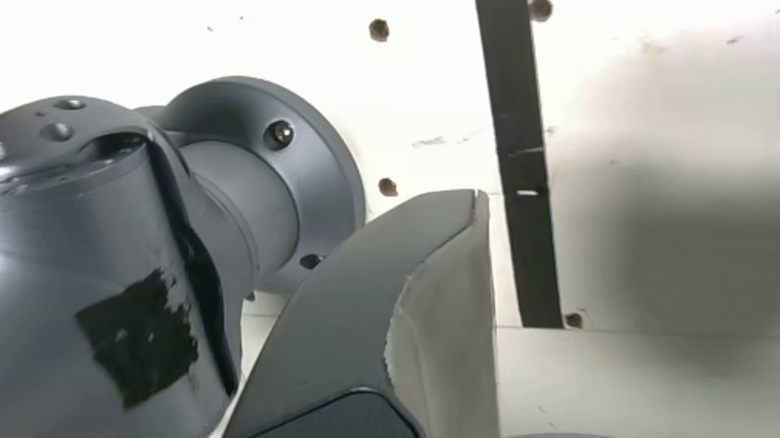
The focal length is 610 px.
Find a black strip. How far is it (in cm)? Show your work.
Location: (522, 161)
Opposite edges: (498, 159), (544, 154)
Apparent size = √((544 − 498)² + (159 − 154)²) = 46 px
Physical size ≈ 1.9 cm
Depth = focal length × physical size ÷ apparent size = 610 × 1.9 ÷ 46 = 25.2 cm
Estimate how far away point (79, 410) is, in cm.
17.3
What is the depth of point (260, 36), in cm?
25.0
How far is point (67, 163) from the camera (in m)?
0.160
